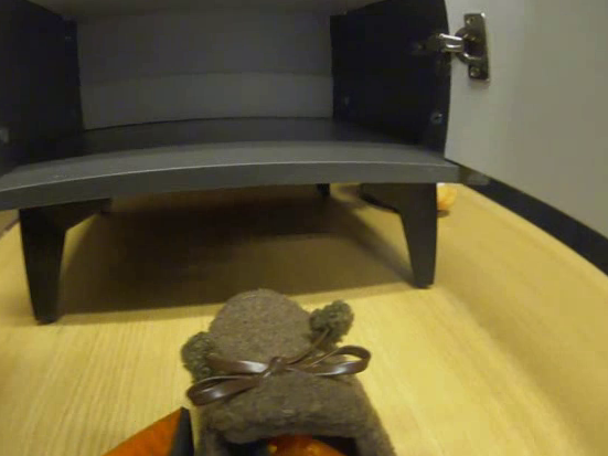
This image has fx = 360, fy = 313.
what's the gap in depth from the dark shoe cabinet @ (206, 166) to pixel (526, 232)
Answer in m. Leave out the unit. 0.252
Between the dark shoe cabinet @ (206, 166) and pixel (437, 332), what's the distance, in m? Leave out the unit. 0.201
Can you tell how far pixel (185, 426) is from the camera, in m? Leave out the unit. 0.113
What's the camera depth reading for pixel (487, 252), in m? Leave out the unit. 0.372
Find how much deeper pixel (263, 99) is than pixel (437, 332) in this image. Answer in m. Leave out the unit. 0.198
Is it the case that pixel (436, 97) is closer to the camera than pixel (466, 77)? Return a boolean. False
Work out how far pixel (263, 99) is from pixel (526, 232). Answer in m. Leave out the unit. 0.411
